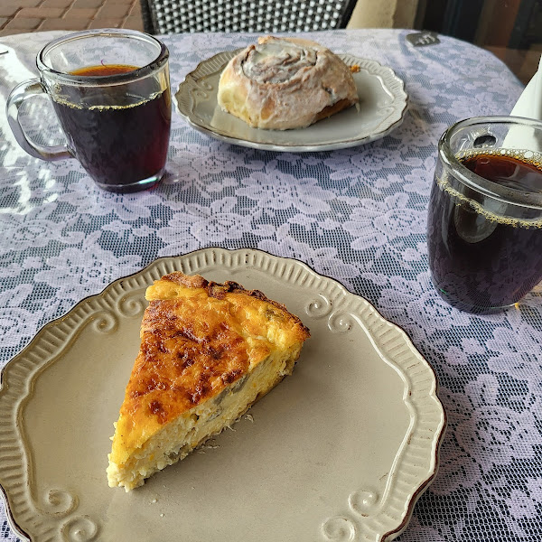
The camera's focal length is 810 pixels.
Taking its longest dimension, the rim of glass mug at pixel (x=104, y=78) measures about 8.9 centimetres.
Judging from the image, the cinnamon swirl pastry at pixel (x=285, y=83) is about 10.4 centimetres long.
The maximum extent of the scalloped ceramic plate at pixel (x=307, y=139) is roughly 18.1 centimetres.
Seen from the camera, the glass coffee mug at pixel (x=104, y=105) lies at a depth of 54.0 centimetres.
